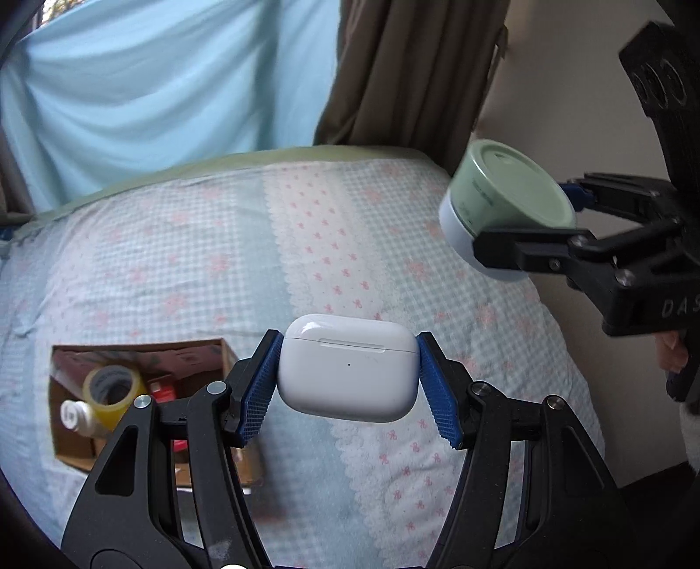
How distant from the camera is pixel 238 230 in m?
0.485

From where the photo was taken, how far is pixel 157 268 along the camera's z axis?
0.405 m

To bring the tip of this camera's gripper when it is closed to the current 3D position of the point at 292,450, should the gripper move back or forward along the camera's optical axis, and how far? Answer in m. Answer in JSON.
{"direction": "forward", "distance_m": 0.162}

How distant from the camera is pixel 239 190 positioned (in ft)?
1.783

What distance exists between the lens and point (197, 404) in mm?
64

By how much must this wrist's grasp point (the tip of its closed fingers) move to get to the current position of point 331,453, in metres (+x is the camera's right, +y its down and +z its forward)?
(-0.025, 0.214, 0.168)

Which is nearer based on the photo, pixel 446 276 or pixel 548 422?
pixel 548 422

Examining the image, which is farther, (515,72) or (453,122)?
(453,122)

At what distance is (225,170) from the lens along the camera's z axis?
1.892 feet

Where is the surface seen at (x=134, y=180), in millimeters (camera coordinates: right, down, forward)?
(-578, -234, 522)

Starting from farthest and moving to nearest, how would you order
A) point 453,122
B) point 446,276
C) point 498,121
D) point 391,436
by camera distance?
point 453,122
point 498,121
point 446,276
point 391,436

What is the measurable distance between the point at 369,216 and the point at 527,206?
1.507ft

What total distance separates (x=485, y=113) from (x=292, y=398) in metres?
0.920

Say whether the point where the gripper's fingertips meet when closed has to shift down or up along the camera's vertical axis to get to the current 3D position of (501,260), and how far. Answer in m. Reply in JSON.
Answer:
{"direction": "up", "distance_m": 0.038}

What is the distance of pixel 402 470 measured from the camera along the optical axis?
0.289m

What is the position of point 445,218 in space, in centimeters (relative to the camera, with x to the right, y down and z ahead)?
(5.3, -2.8, 14.2)

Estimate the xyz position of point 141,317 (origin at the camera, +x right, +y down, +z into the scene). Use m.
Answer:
(-0.352, 0.083, 0.348)

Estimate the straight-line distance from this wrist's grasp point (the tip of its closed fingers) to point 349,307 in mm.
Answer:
301

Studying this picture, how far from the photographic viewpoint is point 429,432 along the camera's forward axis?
0.329 meters

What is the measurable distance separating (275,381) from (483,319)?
0.442 meters

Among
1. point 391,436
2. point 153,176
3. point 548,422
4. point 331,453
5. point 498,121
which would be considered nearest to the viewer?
point 548,422

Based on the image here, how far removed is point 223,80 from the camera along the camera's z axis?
0.606 metres

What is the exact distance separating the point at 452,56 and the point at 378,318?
30.05 inches

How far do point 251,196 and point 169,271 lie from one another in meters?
0.235

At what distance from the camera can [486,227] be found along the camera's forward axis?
0.385 feet

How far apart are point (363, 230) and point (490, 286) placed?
283 millimetres

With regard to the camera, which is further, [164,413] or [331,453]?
[331,453]
